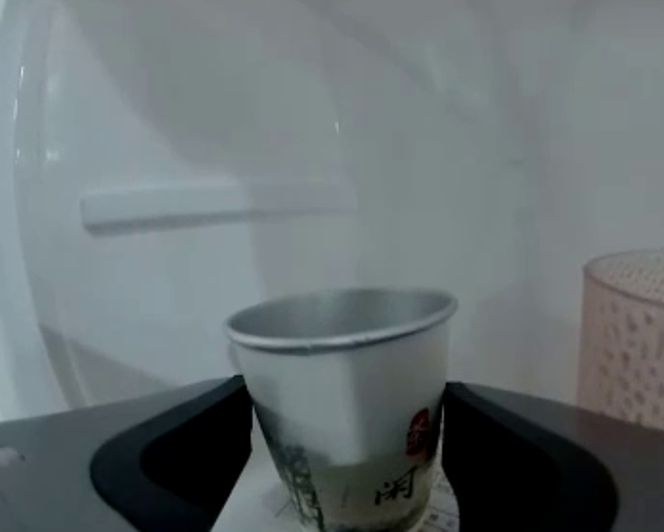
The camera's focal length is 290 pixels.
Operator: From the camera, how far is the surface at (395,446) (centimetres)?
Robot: Approx. 6.9 cm
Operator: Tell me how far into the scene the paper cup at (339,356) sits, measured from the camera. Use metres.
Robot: Approx. 0.061 m
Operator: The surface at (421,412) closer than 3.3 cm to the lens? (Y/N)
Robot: N
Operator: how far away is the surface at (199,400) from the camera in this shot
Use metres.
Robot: Approx. 0.068 m
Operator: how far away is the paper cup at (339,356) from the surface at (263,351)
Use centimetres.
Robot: Approx. 1.9 cm
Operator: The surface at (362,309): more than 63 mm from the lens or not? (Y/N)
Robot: Y
